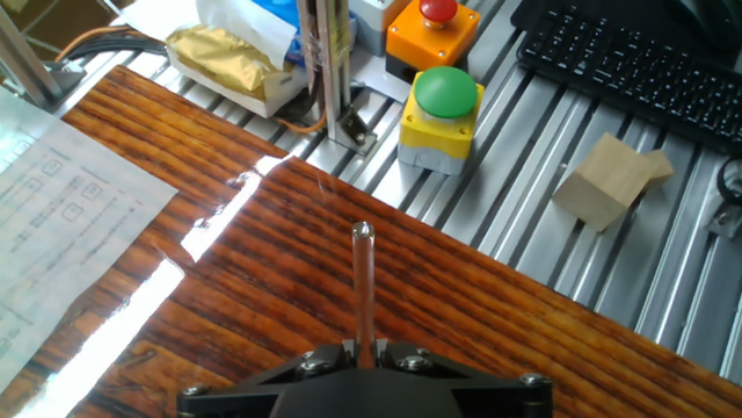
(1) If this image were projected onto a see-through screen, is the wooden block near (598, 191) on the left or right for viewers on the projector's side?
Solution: right
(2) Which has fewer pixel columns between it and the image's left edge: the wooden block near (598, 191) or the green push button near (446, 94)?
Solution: the green push button
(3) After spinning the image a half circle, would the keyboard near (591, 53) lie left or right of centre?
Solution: left
